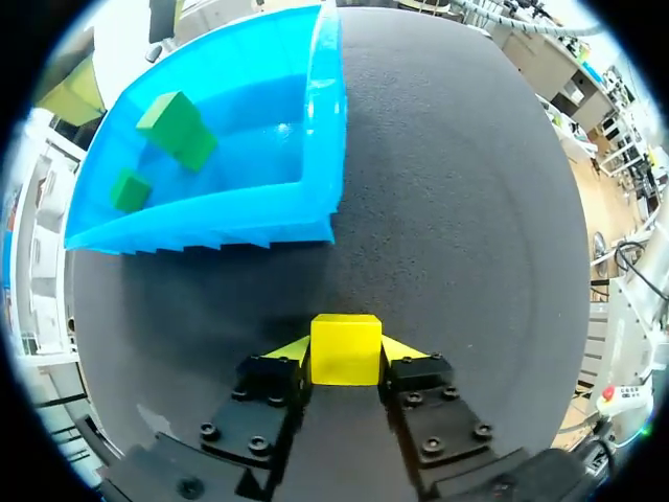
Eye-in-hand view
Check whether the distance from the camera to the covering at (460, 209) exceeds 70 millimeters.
Yep.
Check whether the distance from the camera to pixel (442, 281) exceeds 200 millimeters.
Nope.
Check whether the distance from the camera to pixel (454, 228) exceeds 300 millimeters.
Nope.
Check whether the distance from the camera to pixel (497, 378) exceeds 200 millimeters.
Nope.
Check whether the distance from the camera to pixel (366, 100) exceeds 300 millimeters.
Nope.
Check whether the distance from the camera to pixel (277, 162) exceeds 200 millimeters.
Nope.
